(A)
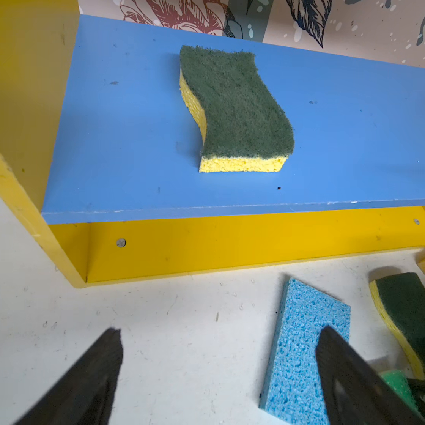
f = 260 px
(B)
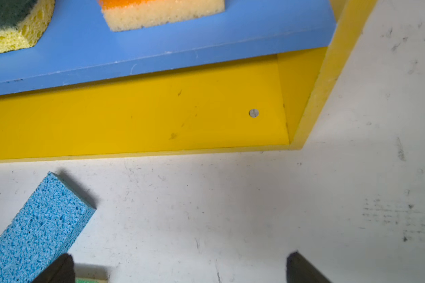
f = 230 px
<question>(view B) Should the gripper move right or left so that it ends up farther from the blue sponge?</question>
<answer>right</answer>
